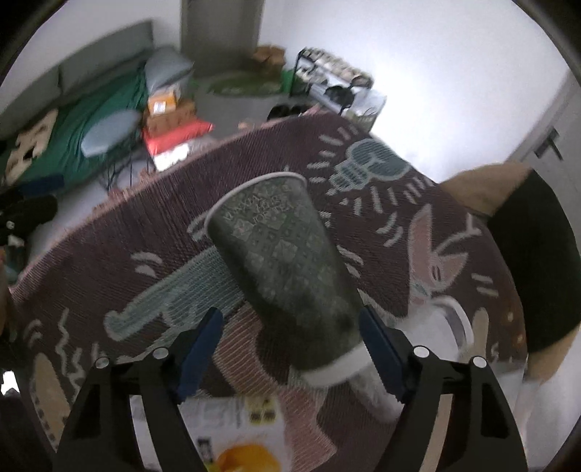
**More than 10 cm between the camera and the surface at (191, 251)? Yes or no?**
Yes.

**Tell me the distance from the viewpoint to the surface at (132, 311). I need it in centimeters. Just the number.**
15.8

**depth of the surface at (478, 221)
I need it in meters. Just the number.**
0.212

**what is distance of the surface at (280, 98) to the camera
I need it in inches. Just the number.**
66.4

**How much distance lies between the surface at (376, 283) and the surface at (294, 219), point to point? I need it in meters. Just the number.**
0.126

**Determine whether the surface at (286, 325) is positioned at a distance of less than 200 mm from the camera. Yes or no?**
Yes.

